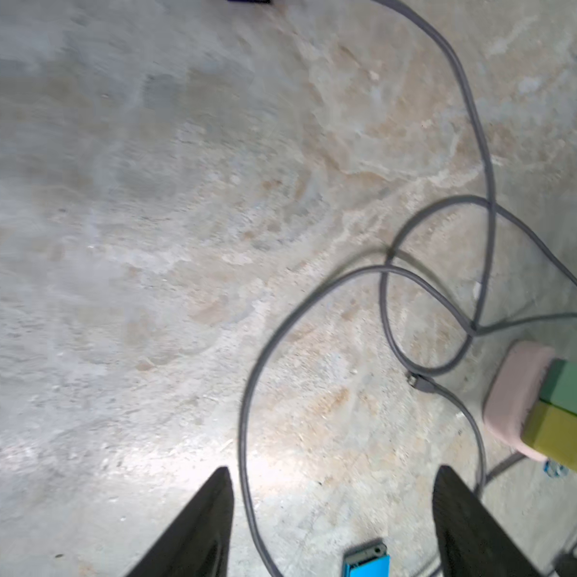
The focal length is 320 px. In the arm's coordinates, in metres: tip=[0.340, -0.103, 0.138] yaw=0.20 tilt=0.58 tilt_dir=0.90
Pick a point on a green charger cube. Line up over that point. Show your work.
Green charger cube: pixel (575, 383)
Where the gripper would land: (244, 357)
Offset right in the image ≈ 0.275 m
Offset up in the image ≈ -0.044 m
Image right, in the arm's axes = (cos(yaw), sin(yaw)) = (cos(0.20), sin(0.20)) = (0.980, 0.199)
Image up, in the arm's axes = (-sin(yaw), cos(yaw)) = (-0.199, 0.980)
Move = offset right × image right + offset up × image up = 0.275 × (0.980, 0.199) + (-0.044) × (-0.199, 0.980) = (0.278, 0.012) m
New position = tip + move = (0.340, -0.103) + (0.278, 0.012) = (0.618, -0.091) m
Length of the move = √(0.278² + 0.012²) = 0.278 m
Lined up before the move (within 0.02 m)? 0.278 ≥ 0.02, so no
